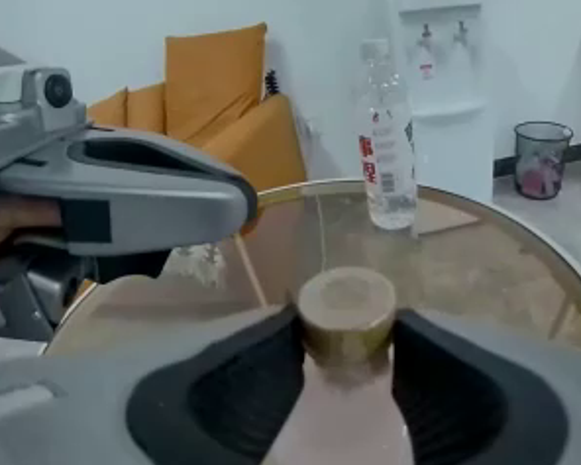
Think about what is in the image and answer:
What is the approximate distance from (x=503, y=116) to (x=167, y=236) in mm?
1430

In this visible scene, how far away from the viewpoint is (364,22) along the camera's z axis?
2.992 feet

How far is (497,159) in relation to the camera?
116.1 centimetres

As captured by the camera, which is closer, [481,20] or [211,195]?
[211,195]

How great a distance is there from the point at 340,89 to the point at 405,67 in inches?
15.63

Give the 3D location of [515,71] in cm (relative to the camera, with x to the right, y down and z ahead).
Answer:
(95.6, -65.7, 90.5)

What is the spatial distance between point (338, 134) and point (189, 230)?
116.1 cm

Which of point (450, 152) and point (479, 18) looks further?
point (450, 152)

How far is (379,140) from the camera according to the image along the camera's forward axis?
0.306m

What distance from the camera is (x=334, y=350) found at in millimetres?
107

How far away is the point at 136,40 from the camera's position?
1053mm

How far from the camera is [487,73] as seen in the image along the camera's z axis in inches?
27.21

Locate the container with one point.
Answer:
[330, 454]

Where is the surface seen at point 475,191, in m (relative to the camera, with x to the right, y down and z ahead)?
(0.663, -0.127, 0.924)

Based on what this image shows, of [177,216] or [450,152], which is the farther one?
[450,152]

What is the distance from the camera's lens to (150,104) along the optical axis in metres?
1.051

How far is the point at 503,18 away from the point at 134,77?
5.333ft

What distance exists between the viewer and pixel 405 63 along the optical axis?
0.717 m
